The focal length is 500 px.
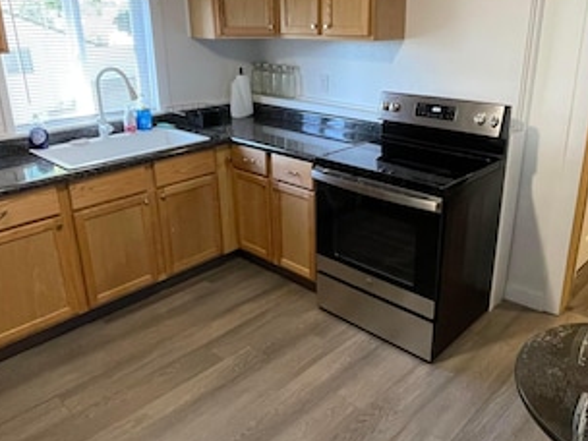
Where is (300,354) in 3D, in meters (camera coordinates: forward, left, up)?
(2.52, -0.05, -0.65)

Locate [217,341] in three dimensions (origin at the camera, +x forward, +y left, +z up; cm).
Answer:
(265, 38, -61)

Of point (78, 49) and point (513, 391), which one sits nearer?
point (513, 391)

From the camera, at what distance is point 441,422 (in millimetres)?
2086

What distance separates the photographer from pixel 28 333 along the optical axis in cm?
258

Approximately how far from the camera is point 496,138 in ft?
7.83

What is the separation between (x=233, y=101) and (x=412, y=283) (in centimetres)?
196

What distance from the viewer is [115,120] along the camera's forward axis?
3.23 m

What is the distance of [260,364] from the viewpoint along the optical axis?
8.09 ft

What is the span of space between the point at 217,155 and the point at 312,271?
921mm

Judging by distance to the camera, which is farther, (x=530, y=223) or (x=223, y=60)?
(x=223, y=60)

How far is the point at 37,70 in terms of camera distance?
2881 millimetres

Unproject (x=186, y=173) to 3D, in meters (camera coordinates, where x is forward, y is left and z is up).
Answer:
(2.99, 0.62, 0.29)

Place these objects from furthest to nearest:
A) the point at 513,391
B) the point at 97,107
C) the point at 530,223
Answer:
the point at 97,107
the point at 530,223
the point at 513,391

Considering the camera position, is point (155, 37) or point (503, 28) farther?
point (155, 37)

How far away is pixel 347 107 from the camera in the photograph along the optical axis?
3.20m

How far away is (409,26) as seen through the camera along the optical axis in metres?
2.76

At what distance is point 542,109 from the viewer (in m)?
2.43

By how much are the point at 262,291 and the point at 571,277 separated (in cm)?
176

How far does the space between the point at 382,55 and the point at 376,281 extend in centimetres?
136

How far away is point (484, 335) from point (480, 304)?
0.54ft

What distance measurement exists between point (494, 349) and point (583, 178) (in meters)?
0.96

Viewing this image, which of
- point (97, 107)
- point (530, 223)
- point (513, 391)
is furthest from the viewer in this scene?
point (97, 107)
